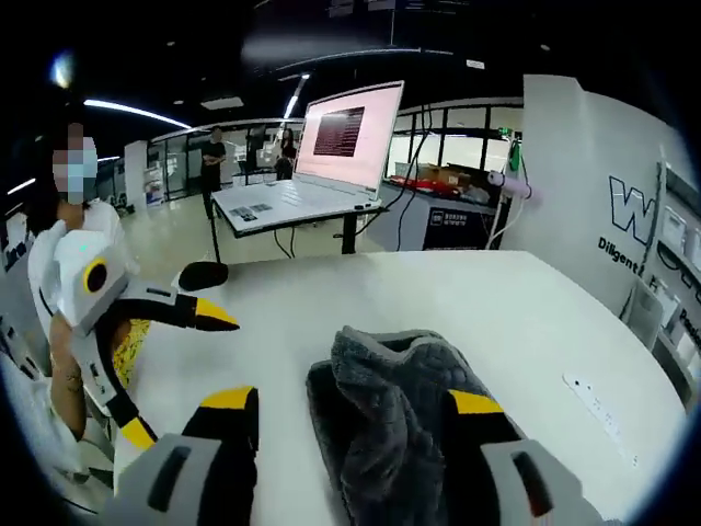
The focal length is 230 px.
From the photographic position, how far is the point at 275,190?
1.471ft

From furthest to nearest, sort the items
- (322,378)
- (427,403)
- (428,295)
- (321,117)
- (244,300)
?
(321,117)
(428,295)
(244,300)
(322,378)
(427,403)

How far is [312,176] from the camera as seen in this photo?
505 mm

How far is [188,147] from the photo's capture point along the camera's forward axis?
403.1 centimetres

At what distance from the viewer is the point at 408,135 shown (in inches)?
161.98

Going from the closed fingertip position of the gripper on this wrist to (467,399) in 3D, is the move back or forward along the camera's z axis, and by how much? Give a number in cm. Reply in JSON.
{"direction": "back", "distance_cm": 4.0}

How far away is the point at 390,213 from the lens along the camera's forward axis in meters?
2.360

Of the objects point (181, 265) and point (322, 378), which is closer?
point (322, 378)

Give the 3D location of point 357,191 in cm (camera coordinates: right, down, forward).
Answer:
(1.2, -16.8, 40.2)

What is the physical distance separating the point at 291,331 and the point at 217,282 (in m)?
0.183

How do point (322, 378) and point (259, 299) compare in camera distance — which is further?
point (259, 299)

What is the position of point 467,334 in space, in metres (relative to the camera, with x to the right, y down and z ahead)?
(0.172, 0.079, 0.305)

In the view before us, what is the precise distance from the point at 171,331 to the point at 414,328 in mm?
349

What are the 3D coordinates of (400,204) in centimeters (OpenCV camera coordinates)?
(49.0, -77.7, 217.3)

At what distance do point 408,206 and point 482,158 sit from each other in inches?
76.34

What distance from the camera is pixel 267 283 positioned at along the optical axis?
379mm

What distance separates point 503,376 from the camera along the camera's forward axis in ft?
0.768

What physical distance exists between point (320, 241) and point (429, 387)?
253.7cm

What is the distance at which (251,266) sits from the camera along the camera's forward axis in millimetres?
425

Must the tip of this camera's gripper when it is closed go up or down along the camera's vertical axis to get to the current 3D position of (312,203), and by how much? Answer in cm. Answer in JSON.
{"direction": "up", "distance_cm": 18.4}

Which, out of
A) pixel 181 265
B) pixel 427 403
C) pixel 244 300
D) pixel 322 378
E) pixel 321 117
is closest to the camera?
pixel 427 403

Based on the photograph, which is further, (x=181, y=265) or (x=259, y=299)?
(x=181, y=265)

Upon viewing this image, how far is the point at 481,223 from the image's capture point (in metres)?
2.025

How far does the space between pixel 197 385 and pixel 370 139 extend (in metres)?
0.455

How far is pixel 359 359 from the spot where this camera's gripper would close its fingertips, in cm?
2.2

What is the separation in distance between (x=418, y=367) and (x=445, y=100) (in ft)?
14.635

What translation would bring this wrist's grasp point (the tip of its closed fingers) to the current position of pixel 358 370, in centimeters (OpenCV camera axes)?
(-0.6, 0.3, 1.6)
